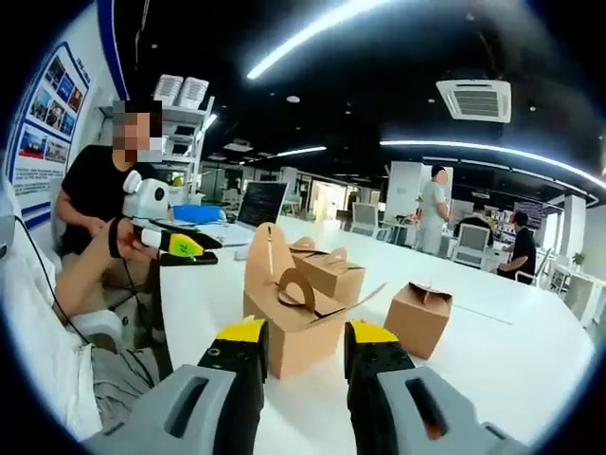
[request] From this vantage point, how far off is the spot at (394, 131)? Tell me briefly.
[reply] 3.30 metres from the camera.
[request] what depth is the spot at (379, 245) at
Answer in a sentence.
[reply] It's 1.07 metres away.
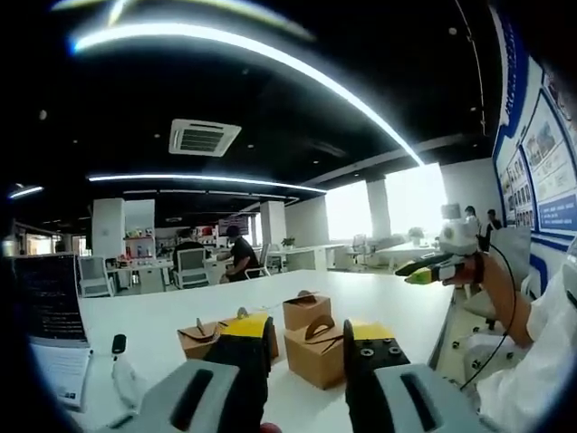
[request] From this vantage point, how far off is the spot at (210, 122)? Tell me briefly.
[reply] 1.97 metres from the camera.
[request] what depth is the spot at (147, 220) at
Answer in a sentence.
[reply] It's 3.11 metres away.
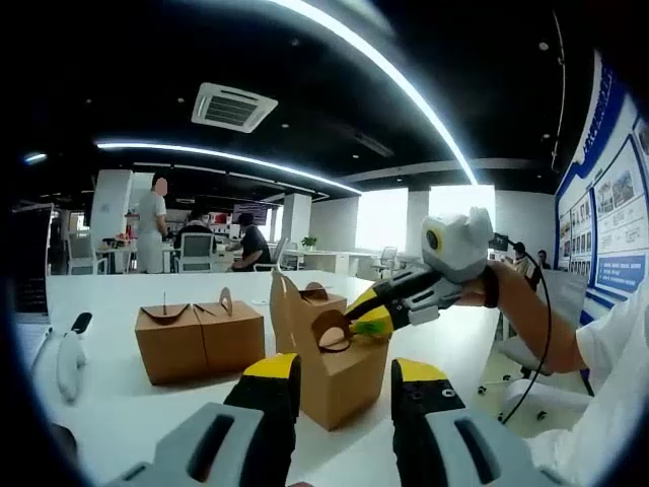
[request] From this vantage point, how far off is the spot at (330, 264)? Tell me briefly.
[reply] 4.32 metres from the camera.
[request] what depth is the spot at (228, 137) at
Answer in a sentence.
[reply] It's 2.64 metres away.
